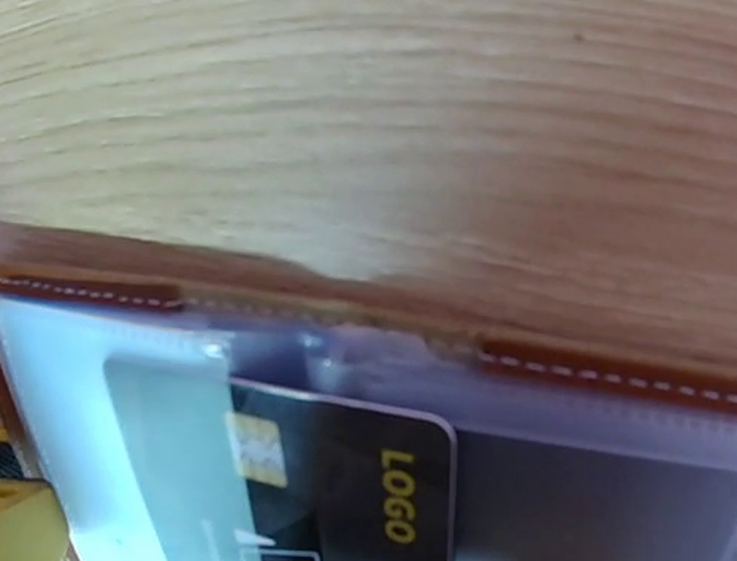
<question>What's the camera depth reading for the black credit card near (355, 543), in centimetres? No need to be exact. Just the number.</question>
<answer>8</answer>
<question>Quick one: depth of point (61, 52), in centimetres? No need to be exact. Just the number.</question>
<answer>8</answer>
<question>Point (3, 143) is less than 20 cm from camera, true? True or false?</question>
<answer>True</answer>
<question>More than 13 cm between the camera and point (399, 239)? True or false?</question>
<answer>False</answer>
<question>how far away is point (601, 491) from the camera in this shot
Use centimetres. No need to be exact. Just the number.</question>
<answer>7</answer>
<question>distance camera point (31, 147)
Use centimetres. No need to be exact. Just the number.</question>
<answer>9</answer>
